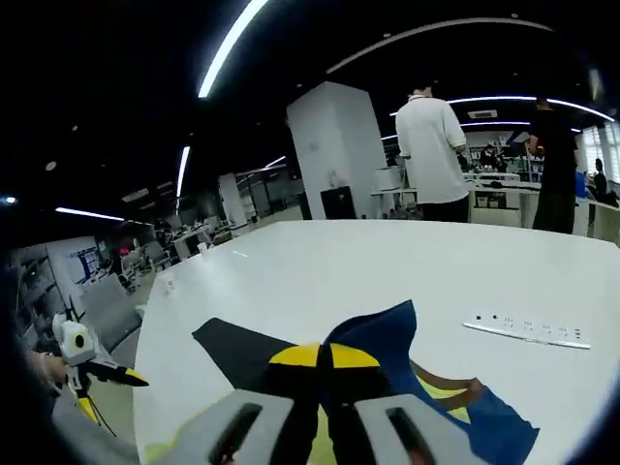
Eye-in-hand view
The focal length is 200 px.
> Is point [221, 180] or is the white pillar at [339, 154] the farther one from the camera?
point [221, 180]
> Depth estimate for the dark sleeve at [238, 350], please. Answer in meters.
0.337
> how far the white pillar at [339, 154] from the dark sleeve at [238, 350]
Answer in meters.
2.612
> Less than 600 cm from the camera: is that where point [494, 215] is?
yes
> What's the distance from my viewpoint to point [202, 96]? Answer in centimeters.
168.1
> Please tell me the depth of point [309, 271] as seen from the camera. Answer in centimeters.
62.9
